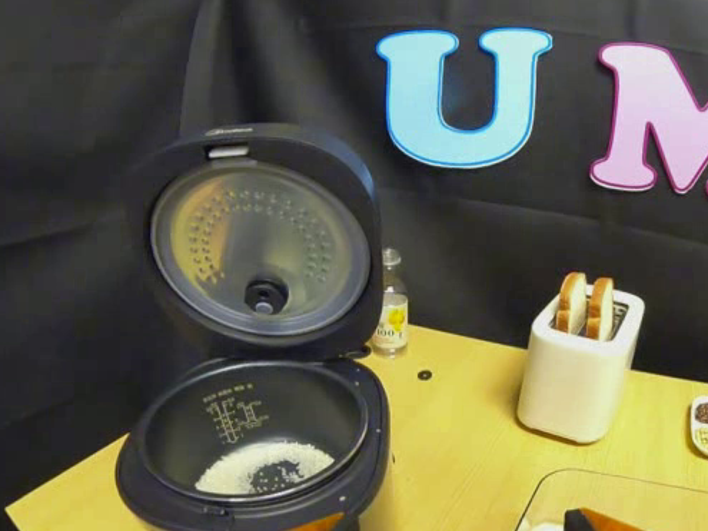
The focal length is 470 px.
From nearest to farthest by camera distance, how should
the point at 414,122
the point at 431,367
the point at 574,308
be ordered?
1. the point at 574,308
2. the point at 431,367
3. the point at 414,122

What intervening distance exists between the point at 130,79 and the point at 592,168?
101.3 cm

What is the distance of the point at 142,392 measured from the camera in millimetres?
1043

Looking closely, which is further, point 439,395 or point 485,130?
point 485,130

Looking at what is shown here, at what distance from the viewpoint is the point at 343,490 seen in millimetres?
291

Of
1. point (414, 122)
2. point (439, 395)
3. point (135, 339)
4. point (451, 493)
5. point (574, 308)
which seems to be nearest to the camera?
point (451, 493)

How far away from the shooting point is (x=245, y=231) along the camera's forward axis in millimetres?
408

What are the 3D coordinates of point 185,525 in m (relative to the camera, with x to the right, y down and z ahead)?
(-0.131, 0.195, 0.255)

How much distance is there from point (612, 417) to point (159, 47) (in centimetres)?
126.1

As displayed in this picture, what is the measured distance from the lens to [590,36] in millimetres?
624

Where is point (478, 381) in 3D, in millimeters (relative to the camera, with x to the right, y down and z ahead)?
(192, 207, 676)

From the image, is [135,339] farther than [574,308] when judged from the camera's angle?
Yes

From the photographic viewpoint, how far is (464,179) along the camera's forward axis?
2.662ft

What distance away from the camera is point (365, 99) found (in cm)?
88.3

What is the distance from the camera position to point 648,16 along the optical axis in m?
0.551

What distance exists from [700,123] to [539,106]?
0.281m

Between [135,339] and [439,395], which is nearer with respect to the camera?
[439,395]

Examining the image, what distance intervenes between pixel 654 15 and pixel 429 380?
81.3cm

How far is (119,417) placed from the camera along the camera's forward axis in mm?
981

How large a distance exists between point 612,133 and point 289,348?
0.633 metres

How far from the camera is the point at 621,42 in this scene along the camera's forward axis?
0.596 m

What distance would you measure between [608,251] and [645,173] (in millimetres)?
170

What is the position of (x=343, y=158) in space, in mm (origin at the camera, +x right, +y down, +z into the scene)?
(-10, -91, 337)
